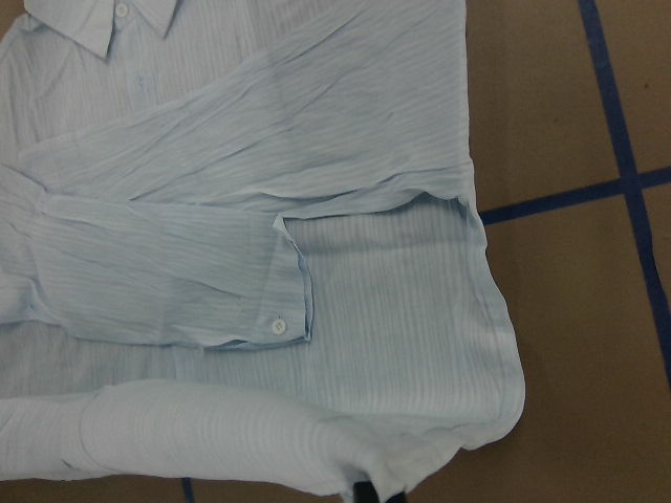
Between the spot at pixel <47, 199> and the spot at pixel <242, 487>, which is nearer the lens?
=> spot at pixel <242, 487>
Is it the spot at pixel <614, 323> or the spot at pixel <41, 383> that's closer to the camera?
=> spot at pixel <614, 323>
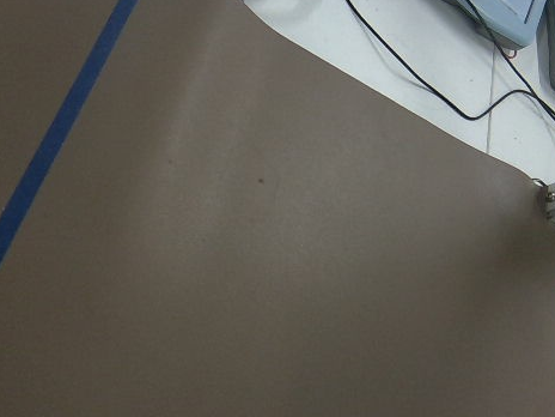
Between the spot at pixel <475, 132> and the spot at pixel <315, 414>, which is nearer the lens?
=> spot at pixel <315, 414>
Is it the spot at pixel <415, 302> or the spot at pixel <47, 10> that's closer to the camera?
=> spot at pixel <47, 10>
